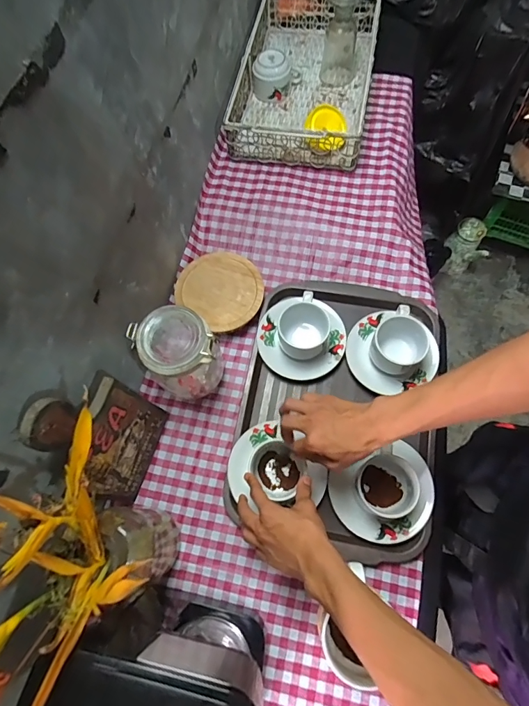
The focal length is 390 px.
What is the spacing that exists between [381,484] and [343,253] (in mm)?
396

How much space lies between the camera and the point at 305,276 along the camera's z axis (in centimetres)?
71.1

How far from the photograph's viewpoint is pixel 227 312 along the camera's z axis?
66.3 centimetres

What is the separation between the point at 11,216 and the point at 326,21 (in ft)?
2.729

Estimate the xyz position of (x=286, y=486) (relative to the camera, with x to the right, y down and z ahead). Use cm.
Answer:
(3.3, 19.8, 57.8)

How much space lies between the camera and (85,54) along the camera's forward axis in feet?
1.220

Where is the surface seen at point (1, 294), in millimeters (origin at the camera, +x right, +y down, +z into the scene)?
(-226, -51, 335)

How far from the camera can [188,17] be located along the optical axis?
54.2cm

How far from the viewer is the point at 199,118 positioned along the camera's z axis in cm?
64.8

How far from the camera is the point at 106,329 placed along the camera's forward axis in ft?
1.659

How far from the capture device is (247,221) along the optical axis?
28.54 inches

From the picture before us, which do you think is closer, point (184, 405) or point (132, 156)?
point (132, 156)

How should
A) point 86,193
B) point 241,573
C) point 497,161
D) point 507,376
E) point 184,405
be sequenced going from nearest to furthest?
point 507,376, point 86,193, point 241,573, point 184,405, point 497,161

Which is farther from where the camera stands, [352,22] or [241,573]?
[352,22]

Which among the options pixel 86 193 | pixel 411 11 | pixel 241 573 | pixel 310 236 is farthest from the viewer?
pixel 411 11

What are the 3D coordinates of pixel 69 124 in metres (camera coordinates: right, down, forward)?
(-0.187, -0.219, 0.374)

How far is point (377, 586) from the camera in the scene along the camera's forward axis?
542 mm

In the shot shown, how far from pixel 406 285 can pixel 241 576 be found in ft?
1.784

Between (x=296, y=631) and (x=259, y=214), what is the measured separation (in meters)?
0.665

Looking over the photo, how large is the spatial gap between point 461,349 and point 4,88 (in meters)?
1.396

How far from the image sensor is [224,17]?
667 mm

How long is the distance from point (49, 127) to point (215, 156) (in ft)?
1.504
